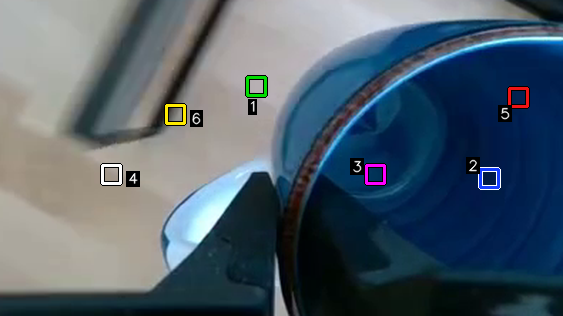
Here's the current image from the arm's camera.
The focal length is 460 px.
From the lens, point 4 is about 12.6 in away.
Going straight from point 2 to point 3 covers 1.5 in.
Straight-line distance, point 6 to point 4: 2.4 in.
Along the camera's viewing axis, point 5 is 5.4 in out.
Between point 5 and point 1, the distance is 8.5 in.
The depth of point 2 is 6.0 in.
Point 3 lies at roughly 6.8 in from the camera.
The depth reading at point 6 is 12.8 in.
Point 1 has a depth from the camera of 13.1 in.
